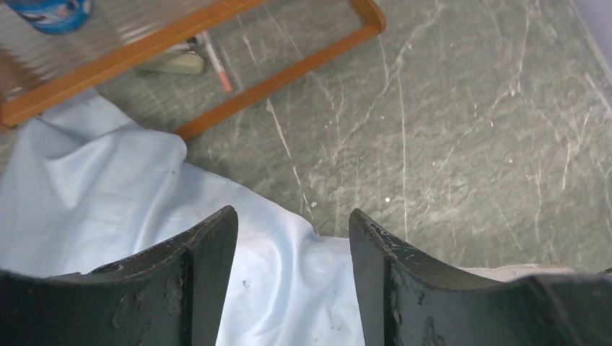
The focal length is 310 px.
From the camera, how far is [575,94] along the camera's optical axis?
545 millimetres

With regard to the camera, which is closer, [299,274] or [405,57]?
[299,274]

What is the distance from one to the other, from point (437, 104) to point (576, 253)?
0.320m

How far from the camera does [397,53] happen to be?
522 millimetres

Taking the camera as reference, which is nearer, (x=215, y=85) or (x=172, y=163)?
(x=172, y=163)

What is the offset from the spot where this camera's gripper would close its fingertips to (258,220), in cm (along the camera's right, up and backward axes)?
(-4.3, -3.0, -17.8)

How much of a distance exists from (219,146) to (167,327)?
40.5 cm

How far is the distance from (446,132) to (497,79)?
0.144 meters

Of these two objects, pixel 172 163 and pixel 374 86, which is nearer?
pixel 172 163

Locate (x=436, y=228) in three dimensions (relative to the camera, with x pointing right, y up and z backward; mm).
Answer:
(200, -81, -471)

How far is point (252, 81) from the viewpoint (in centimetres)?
48.3

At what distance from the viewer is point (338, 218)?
458 millimetres

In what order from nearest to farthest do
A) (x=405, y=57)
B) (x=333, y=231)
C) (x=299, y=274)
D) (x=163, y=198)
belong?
1. (x=299, y=274)
2. (x=163, y=198)
3. (x=333, y=231)
4. (x=405, y=57)

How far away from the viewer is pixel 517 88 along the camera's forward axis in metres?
0.535

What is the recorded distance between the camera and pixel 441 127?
0.504m

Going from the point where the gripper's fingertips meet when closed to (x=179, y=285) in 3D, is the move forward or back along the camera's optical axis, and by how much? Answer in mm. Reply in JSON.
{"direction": "back", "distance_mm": 69}

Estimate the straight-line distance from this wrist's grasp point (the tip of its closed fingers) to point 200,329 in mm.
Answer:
66

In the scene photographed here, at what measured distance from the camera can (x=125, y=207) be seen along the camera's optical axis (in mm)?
311

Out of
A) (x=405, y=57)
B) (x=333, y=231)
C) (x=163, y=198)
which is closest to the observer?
(x=163, y=198)

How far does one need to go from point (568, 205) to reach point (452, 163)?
20.5cm

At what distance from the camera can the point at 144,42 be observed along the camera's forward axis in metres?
0.312

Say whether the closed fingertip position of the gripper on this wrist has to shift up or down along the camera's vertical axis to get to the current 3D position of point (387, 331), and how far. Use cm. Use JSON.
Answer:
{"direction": "down", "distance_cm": 2.3}

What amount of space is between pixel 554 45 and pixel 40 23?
75.9 cm

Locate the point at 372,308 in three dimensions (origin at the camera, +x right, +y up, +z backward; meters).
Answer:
(0.021, -0.042, -0.097)

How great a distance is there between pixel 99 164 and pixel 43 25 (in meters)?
0.139

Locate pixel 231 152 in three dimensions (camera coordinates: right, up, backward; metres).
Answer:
(-0.109, 0.033, -0.459)

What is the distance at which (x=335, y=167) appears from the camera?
1.548ft
